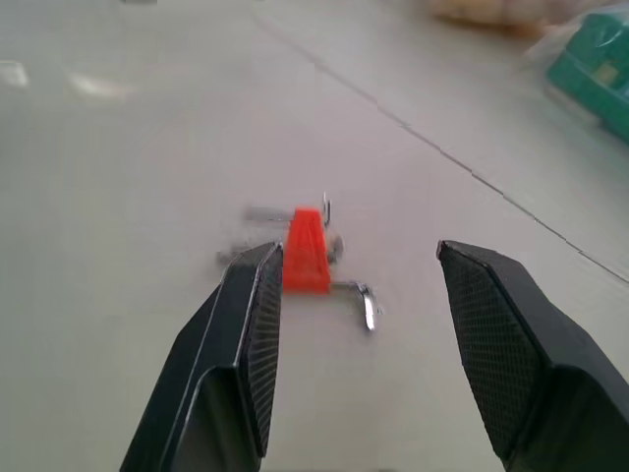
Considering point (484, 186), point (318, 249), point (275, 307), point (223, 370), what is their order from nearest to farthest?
point (223, 370), point (275, 307), point (318, 249), point (484, 186)

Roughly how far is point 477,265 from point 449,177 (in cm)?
23.4

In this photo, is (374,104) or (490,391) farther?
(374,104)

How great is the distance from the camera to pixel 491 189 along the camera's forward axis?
29.6cm

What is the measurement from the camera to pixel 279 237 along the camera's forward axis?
218 millimetres

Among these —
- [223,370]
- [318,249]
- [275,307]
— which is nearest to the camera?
[223,370]

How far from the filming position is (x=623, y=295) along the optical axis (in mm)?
255

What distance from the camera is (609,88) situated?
35.0cm

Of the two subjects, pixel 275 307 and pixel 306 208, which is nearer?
pixel 275 307

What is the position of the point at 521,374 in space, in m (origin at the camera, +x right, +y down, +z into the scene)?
(0.034, 0.022, 0.062)

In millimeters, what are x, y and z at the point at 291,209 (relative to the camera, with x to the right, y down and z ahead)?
(-10, -15, 233)

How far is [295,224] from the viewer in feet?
0.694

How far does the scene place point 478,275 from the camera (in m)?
0.077

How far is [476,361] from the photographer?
0.079m

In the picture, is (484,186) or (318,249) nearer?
(318,249)

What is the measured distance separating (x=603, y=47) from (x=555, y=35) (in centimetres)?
5.3

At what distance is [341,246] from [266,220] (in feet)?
0.149

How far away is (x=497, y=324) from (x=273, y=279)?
1.77 inches

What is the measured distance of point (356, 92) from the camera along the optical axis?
1.133ft

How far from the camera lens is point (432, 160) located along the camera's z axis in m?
0.304

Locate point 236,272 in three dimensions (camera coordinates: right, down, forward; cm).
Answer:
(-1.4, 0.7, 7.7)

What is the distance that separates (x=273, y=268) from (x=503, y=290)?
0.151ft

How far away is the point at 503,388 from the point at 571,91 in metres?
0.412
